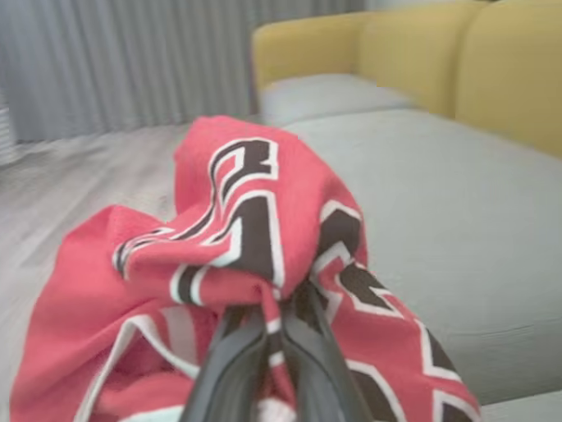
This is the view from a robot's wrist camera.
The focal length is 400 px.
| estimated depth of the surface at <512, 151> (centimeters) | 89 |
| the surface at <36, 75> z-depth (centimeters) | 317 |
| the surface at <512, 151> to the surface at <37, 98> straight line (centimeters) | 349 |
